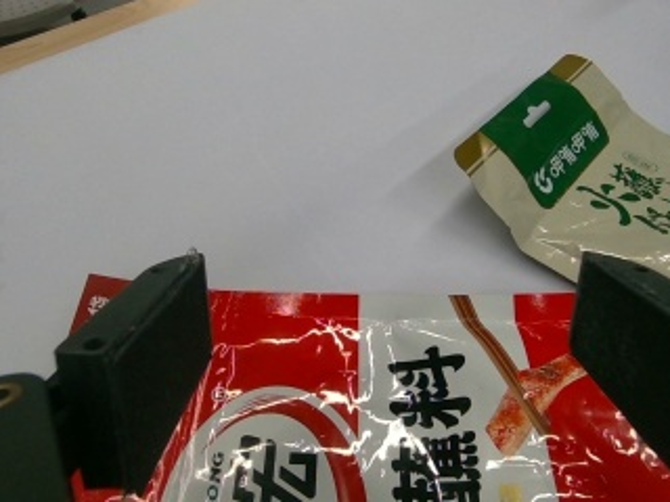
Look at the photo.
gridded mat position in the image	not in this picture
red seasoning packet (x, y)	[400, 408]
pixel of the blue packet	blue packet not found
